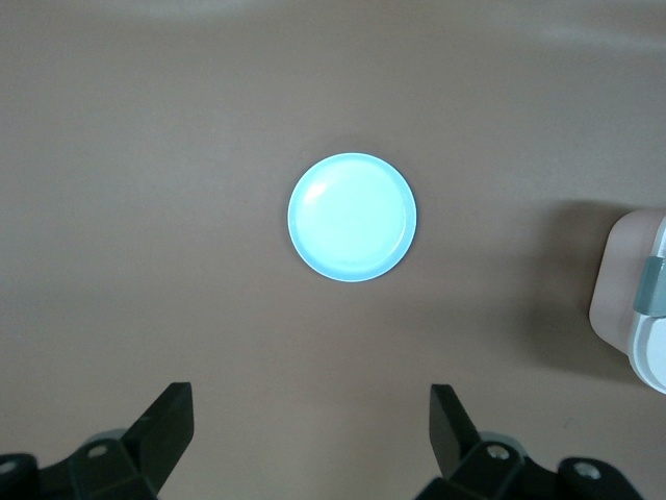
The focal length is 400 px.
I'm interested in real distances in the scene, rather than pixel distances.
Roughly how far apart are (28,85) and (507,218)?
29.43 inches

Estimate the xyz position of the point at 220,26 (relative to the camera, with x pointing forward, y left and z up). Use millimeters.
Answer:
(584, 170, 332)

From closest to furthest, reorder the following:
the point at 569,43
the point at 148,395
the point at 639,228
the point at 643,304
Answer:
the point at 643,304 → the point at 639,228 → the point at 569,43 → the point at 148,395

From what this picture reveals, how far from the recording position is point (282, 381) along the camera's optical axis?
0.637 metres

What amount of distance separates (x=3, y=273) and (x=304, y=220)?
496 mm

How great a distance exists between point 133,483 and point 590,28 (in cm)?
71.6

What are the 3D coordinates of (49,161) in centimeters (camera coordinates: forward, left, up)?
(62.0, 44.5, 14.3)

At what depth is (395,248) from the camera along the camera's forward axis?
59.4 centimetres

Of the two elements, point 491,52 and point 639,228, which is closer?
point 639,228

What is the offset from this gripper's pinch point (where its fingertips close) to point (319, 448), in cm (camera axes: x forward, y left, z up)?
(48.1, 1.6, -24.9)

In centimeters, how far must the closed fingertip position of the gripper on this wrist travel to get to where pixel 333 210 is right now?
45.1

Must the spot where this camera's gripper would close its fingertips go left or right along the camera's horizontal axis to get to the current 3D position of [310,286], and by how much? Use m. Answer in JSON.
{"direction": "left", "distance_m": 0.029}

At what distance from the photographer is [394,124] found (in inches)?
23.05

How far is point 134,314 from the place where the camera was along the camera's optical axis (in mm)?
638

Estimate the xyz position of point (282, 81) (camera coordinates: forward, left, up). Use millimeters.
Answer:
(588, 79, 252)

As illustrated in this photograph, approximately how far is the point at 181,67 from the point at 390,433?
2.117 feet

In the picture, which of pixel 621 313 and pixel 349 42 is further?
pixel 349 42

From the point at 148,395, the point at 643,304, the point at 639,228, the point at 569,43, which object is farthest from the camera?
the point at 148,395

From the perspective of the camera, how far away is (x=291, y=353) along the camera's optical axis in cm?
63.1

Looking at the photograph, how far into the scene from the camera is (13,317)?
65.0cm

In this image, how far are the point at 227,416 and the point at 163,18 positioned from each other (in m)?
0.616

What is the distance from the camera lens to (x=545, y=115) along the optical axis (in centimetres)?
57.2

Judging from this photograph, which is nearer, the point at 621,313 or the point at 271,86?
the point at 621,313

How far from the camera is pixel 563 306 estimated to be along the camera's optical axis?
1.967 feet

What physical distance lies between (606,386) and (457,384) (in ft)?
0.736

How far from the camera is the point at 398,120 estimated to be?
0.585 metres

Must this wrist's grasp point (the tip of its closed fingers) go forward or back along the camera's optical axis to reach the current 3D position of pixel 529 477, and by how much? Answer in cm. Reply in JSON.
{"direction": "back", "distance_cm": 6.4}
